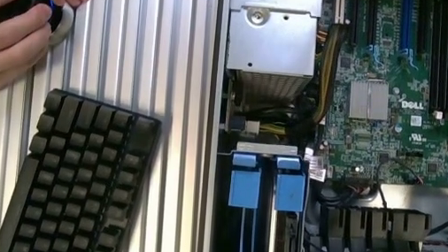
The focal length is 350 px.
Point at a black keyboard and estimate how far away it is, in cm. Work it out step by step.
Position in the image: (71, 201)
Opposite edges: (8, 208), (118, 246)
Span in the image = sqrt((118 - 8)**2 + (246 - 208)**2) = 116 px
Actual span ~ 11.9 cm
Distance from the camera = focal length * actual span / span in the image = 350 * 11.9 / 116 = 35.9 cm
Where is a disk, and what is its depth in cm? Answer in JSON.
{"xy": [284, 248], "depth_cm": 25.6}
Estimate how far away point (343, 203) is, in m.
0.376
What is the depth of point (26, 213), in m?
0.357
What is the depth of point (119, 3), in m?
0.409
